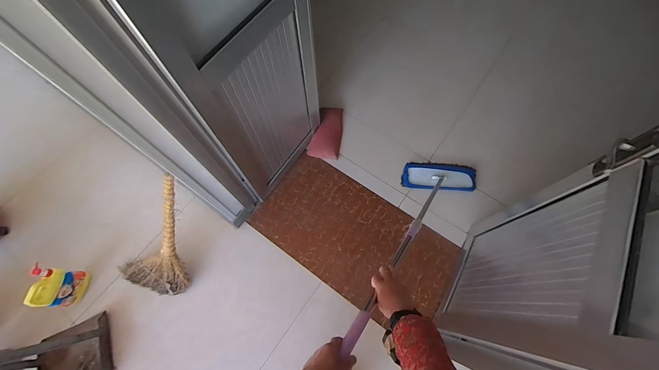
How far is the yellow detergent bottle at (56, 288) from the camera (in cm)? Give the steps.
Opposite edges: (29, 286), (88, 285)
Real span ≈ 26.0 cm
Apparent span = √((88 − 29)² + (286 − 285)²) = 59 px
Focal length ≈ 280 px
Distance from the camera = focal length × real span / apparent span = 280 × 26.0 / 59 = 123.4 cm
